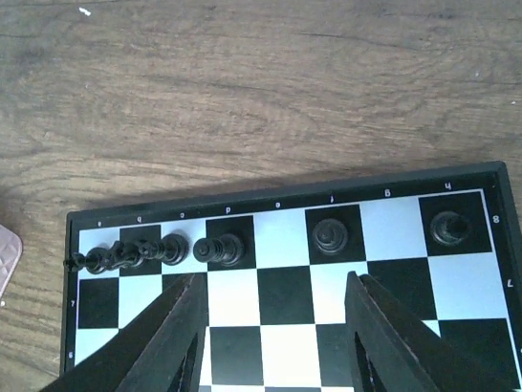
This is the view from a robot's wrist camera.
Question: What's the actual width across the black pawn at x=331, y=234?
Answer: 19 mm

